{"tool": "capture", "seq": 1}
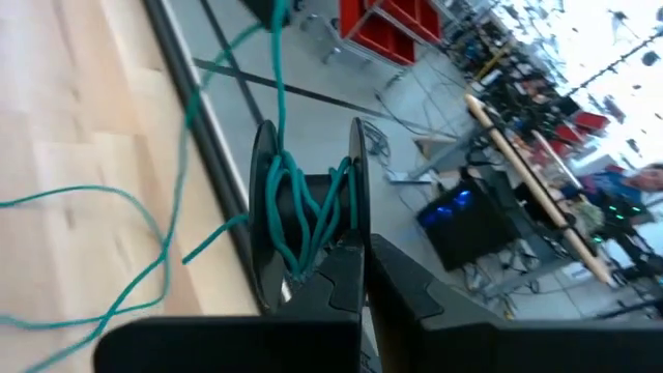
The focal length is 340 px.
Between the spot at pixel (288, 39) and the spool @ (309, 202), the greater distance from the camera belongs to the spot at pixel (288, 39).
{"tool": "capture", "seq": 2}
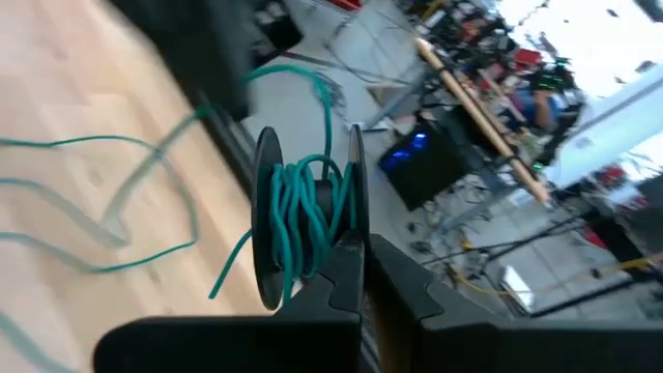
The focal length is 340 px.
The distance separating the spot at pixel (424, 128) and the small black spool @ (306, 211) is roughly 2.28m.
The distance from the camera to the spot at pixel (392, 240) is 2.01m.
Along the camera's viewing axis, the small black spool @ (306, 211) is 0.12m out.
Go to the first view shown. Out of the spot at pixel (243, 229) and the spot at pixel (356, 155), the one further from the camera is the spot at pixel (243, 229).
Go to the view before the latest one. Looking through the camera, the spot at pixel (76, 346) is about 0.21m away.
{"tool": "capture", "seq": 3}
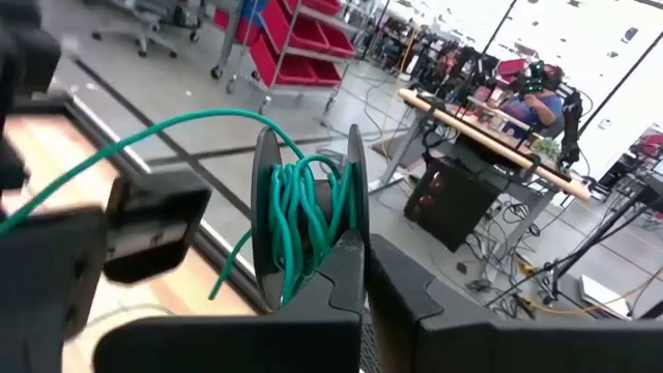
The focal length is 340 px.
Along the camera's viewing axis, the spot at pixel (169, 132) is 2.06m out.
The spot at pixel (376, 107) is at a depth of 4.38m.
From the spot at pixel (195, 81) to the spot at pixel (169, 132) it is 1.07m.
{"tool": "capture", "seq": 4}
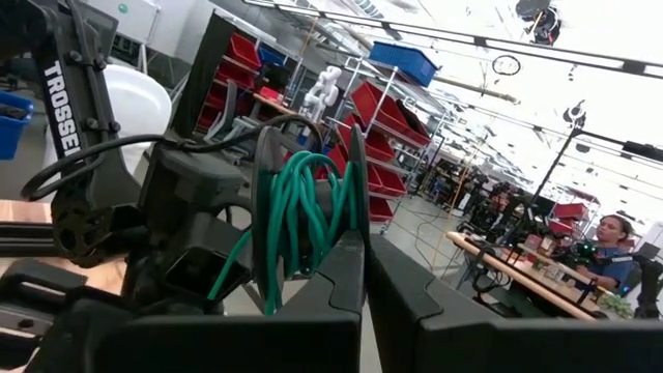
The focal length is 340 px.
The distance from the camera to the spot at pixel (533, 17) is 3.48m.
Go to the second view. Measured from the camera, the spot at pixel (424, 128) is 2.27m away.
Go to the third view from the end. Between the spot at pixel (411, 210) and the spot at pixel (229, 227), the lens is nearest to the spot at pixel (229, 227).
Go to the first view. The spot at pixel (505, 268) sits 2.36m from the camera.
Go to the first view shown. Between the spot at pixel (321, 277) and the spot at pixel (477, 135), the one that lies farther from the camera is the spot at pixel (477, 135).
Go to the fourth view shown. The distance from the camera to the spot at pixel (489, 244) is 2.22m.
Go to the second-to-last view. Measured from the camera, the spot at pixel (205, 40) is 4.05m away.
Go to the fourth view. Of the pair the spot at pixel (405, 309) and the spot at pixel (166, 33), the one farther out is the spot at pixel (166, 33).
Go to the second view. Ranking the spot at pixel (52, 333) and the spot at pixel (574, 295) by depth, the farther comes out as the spot at pixel (574, 295).
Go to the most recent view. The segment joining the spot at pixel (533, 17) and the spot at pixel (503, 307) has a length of 3.06m.
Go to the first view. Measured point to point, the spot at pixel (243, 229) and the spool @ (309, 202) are 0.23m apart.
